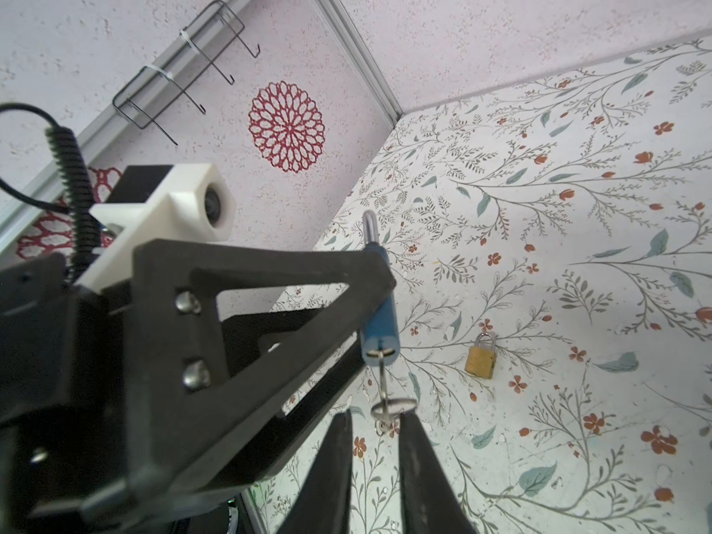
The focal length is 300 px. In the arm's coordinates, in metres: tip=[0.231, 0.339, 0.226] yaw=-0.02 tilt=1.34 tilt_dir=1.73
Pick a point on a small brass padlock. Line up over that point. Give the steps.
Small brass padlock: pixel (482, 358)
Where the gripper would land: (554, 518)
Offset right in the image ≈ -0.014 m
Offset up in the image ≈ 0.114 m
Image right, in the arm's axes = (cos(yaw), sin(yaw)) = (cos(-0.02), sin(-0.02)) = (1.000, -0.020)
Image up, in the arm's axes = (-sin(yaw), cos(yaw)) = (0.020, 1.000)
Move = offset right × image right + offset up × image up = -0.014 × (1.000, -0.020) + 0.114 × (0.020, 1.000) = (-0.012, 0.114) m
Goal = tip + move = (0.231, 0.339) + (-0.012, 0.114) = (0.219, 0.453) m
Distance to move = √((-0.012)² + 0.114²) = 0.115 m
Lined up before the move (within 0.02 m)? 0.115 ≥ 0.02, so no
